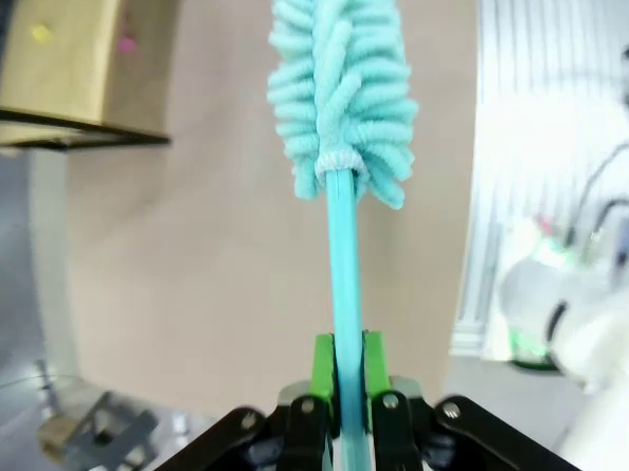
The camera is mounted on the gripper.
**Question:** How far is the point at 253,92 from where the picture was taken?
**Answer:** The depth is 0.468 metres.

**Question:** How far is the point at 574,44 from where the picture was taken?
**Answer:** The depth is 0.518 metres.

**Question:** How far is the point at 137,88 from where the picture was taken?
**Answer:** The depth is 0.488 metres.

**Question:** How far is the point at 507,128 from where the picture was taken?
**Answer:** The depth is 0.561 metres.

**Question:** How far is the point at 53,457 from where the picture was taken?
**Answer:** The depth is 1.532 metres.

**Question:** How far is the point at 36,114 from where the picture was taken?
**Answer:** The depth is 0.243 metres.

